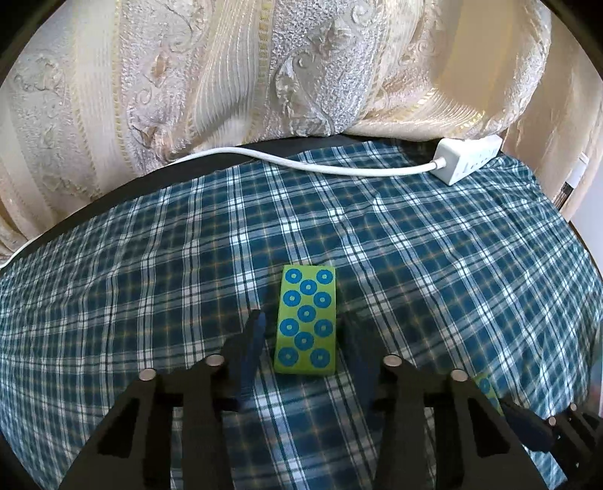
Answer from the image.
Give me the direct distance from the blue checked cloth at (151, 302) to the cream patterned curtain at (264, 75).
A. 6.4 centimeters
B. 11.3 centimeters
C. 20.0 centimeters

C

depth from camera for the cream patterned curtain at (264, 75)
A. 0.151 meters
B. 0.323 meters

A

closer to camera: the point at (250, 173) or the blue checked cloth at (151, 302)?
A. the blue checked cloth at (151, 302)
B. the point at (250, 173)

A

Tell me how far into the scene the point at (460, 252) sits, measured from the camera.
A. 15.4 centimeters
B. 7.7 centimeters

A

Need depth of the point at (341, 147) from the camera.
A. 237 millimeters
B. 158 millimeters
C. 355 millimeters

A

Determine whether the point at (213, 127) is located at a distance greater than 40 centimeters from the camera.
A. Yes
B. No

B

